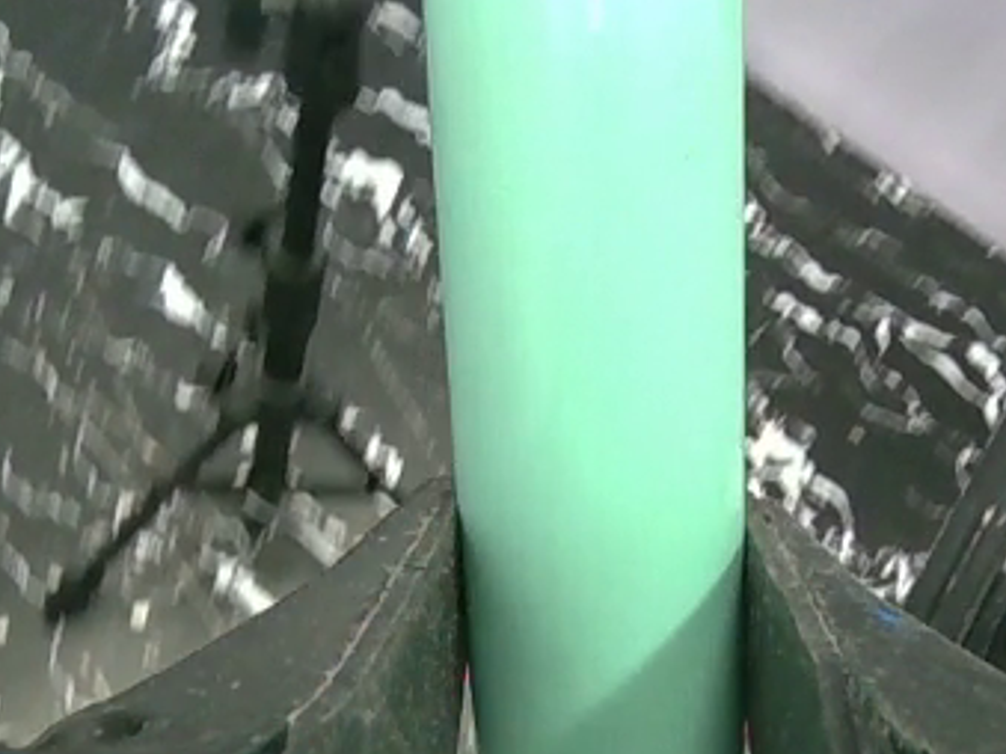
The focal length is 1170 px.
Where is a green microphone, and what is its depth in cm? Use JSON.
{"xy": [583, 250], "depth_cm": 11.2}
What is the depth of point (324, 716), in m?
0.076
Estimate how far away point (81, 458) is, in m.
0.481
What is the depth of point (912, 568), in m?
0.579
